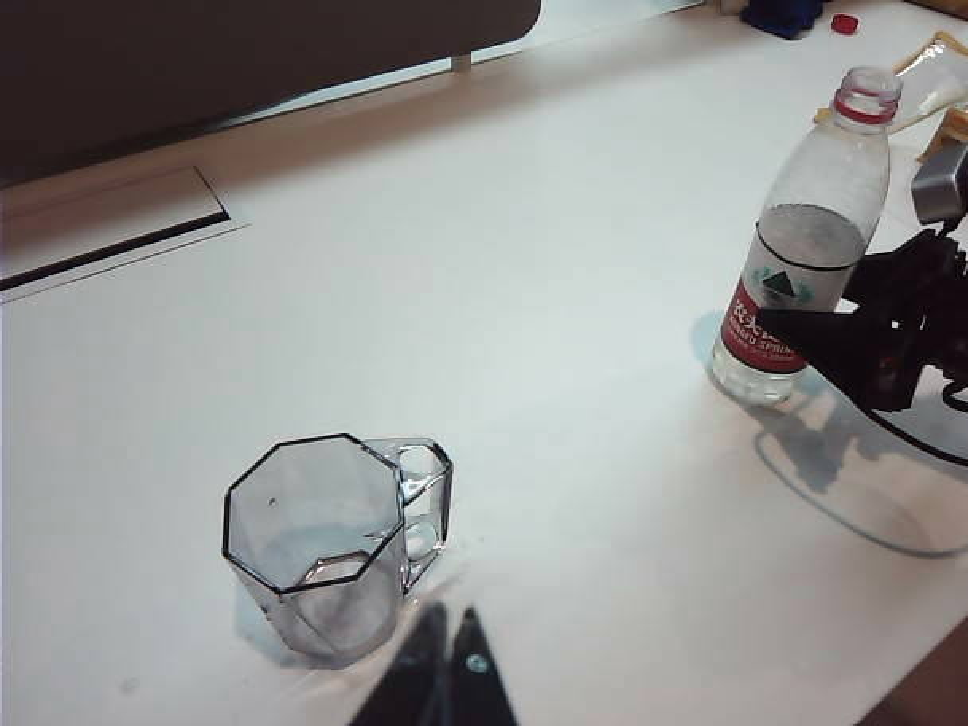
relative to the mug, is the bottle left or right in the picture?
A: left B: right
B

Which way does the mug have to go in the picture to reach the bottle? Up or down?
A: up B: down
A

